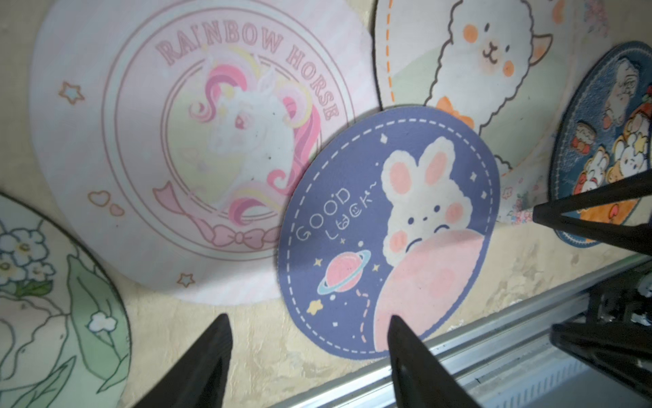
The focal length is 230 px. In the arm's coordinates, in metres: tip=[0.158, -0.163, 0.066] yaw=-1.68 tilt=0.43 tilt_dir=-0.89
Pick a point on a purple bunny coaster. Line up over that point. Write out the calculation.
Purple bunny coaster: pixel (388, 230)
Spot straight below the gripper: (292, 267)
Gap right in the image: about 0.070 m
Gap up in the image: about 0.017 m
Image right, in the arm's axes = (cos(yaw), sin(yaw)) = (cos(-1.68), sin(-1.68)) = (-0.109, -0.994)
Image up, in the arm's axes = (-sin(yaw), cos(yaw)) = (0.994, -0.109)
Move = gap right * image right + gap up * image up = 0.070 * (-0.109, -0.994) + 0.017 * (0.994, -0.109) = (0.009, -0.071) m
New position = tip + move = (0.158, -0.163) + (0.009, -0.071) = (0.167, -0.234) m
Length of the move = sqrt(0.009^2 + (-0.071)^2) = 0.072 m
Already lined up (within 0.02 m)? 0.072 >= 0.02, so no
